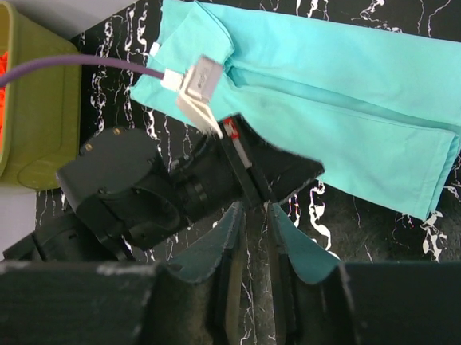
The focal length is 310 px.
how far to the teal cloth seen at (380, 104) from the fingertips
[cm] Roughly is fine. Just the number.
33
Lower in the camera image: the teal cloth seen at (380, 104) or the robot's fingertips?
the robot's fingertips
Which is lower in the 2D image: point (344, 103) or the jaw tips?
the jaw tips
